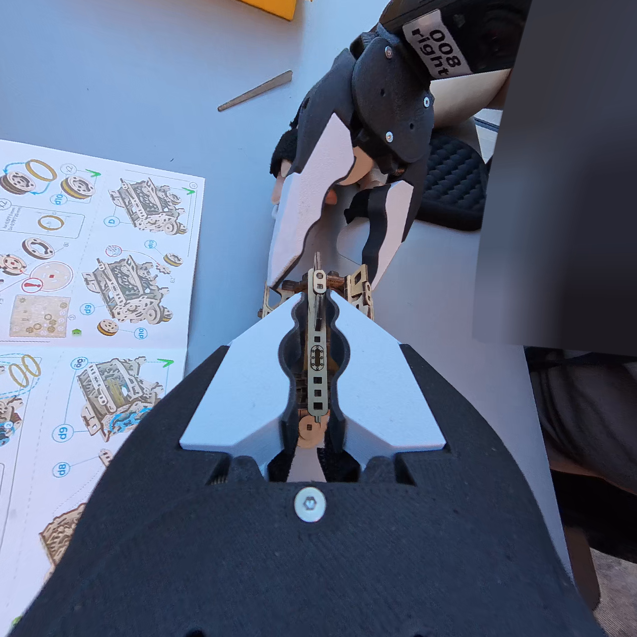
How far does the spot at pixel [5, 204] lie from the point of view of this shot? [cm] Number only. 18.2
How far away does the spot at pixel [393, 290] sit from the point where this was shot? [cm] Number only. 26.2
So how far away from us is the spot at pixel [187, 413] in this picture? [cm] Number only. 7.2
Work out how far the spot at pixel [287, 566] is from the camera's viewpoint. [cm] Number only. 4.3
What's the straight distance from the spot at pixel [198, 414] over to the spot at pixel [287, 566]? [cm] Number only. 4.2
